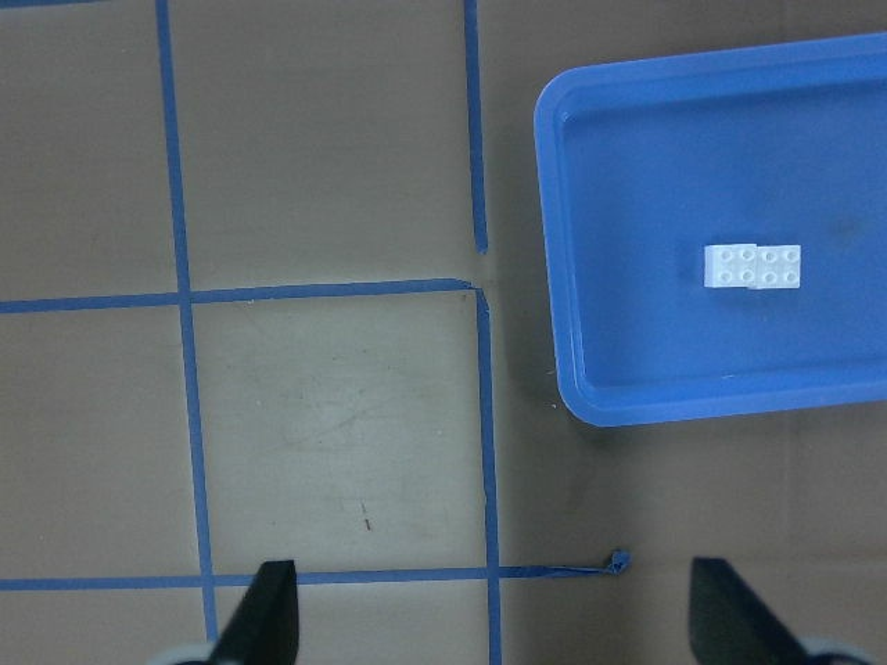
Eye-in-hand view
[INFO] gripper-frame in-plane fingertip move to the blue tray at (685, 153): 0.173 m right, 0.162 m up
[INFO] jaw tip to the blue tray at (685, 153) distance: 0.428 m
